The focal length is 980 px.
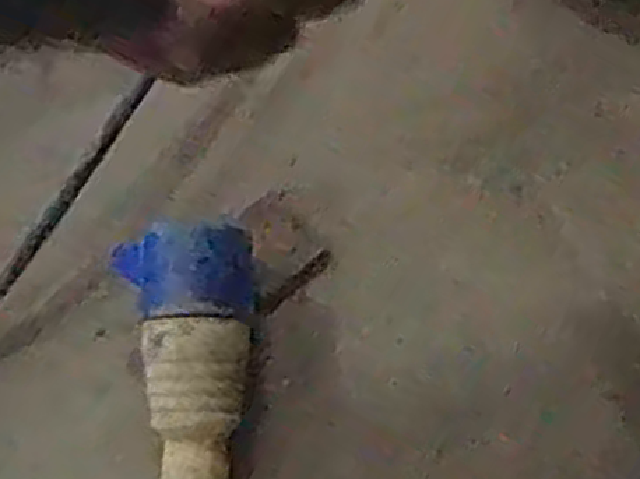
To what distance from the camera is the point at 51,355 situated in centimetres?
49.7

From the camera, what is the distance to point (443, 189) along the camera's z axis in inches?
19.73

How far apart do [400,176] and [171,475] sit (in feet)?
0.597

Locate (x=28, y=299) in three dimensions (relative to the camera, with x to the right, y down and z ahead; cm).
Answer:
(-14.1, 2.9, 50.2)

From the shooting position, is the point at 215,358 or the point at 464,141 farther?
the point at 464,141

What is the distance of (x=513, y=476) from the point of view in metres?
0.458

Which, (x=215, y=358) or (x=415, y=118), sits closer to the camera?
(x=215, y=358)

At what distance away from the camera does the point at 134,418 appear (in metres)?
0.482

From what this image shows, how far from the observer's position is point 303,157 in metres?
0.506

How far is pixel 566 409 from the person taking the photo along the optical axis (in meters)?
0.464

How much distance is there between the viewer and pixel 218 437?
453 mm

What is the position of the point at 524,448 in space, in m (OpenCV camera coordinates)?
(0.097, 0.100, 0.462)

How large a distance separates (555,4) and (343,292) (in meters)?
0.182

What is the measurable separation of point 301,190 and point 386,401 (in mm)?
114

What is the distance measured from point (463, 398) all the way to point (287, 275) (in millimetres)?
106

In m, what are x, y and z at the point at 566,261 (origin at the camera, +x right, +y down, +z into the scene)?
(0.124, 0.011, 0.486)

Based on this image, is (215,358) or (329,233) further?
(329,233)

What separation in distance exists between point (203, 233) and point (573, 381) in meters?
0.189

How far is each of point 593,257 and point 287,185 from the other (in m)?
0.158

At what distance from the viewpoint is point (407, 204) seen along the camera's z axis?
0.501 metres

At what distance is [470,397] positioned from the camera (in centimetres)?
47.7
